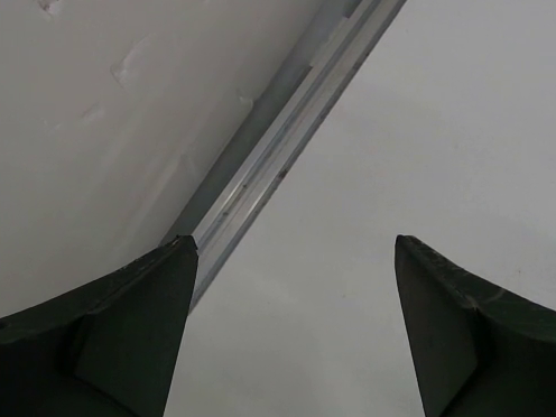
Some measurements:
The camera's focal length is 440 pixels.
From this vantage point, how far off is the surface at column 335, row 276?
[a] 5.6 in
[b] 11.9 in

b

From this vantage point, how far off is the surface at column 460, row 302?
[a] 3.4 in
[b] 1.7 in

a

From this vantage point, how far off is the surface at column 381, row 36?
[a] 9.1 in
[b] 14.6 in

b

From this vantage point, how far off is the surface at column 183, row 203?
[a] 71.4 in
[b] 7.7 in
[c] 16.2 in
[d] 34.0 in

c

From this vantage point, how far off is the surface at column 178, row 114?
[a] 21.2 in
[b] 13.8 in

b

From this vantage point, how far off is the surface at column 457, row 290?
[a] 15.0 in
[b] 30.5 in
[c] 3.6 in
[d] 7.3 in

c

